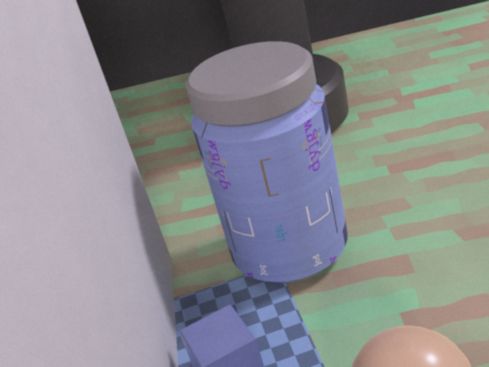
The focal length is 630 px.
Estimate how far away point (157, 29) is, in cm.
59.5
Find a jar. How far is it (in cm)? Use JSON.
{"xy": [269, 159], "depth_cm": 26.1}
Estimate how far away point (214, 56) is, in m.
0.29
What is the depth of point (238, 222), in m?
0.29
